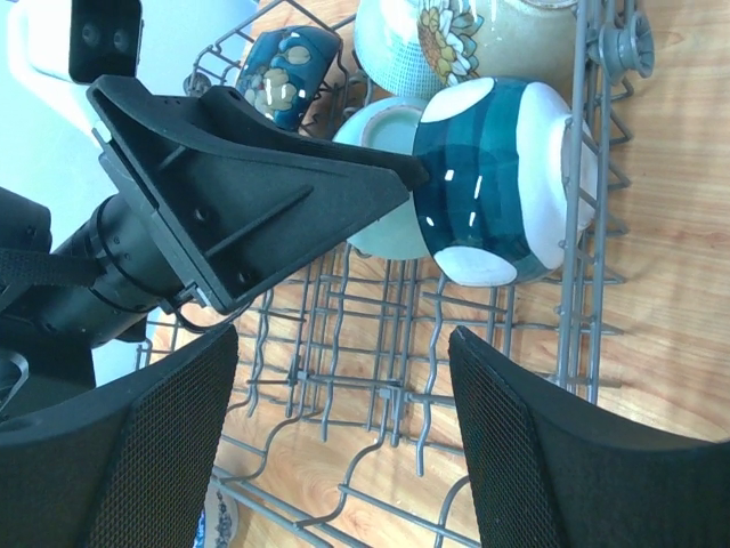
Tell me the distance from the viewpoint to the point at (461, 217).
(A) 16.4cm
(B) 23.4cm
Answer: (B) 23.4cm
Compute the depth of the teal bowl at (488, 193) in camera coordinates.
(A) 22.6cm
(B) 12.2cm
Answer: (A) 22.6cm
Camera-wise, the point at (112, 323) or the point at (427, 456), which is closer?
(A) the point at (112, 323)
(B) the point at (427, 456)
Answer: (A) the point at (112, 323)
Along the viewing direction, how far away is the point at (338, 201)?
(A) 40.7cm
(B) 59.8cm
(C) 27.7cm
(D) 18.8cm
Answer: (D) 18.8cm
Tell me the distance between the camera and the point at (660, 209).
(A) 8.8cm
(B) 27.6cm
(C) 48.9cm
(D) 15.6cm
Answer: (B) 27.6cm
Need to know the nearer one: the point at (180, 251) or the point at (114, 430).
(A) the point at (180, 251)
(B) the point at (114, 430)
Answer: (B) the point at (114, 430)
